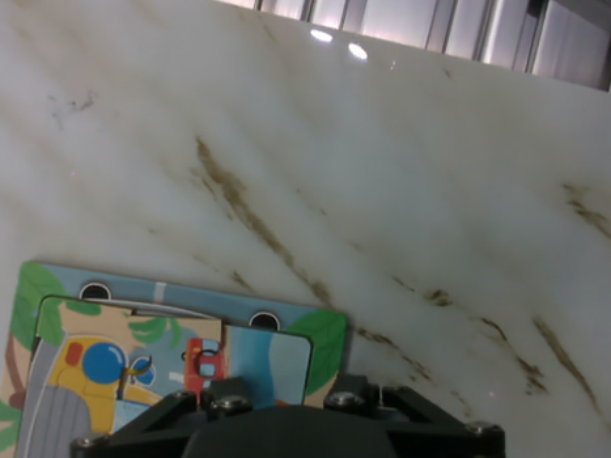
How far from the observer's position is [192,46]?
0.876 feet

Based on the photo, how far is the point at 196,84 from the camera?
26.7 cm

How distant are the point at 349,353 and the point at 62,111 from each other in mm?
170

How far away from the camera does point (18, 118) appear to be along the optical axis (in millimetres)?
266

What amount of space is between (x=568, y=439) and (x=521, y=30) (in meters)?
0.186

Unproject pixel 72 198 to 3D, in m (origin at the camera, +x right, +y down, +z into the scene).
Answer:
(-0.105, -0.014, 0.267)

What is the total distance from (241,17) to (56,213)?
0.122 meters

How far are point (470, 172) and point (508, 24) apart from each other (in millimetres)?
70

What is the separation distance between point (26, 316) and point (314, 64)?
171 millimetres

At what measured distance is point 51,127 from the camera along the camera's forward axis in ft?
0.873

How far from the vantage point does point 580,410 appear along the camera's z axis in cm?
27.0

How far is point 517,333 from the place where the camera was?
269 millimetres

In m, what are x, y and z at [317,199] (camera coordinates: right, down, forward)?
(0.005, -0.013, 0.268)

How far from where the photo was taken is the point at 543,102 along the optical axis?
0.269 m

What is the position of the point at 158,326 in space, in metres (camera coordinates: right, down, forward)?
(-0.065, 0.043, 0.262)

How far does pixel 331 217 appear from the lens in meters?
0.268

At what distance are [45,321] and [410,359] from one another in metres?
0.164

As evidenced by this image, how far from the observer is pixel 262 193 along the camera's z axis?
0.878 feet
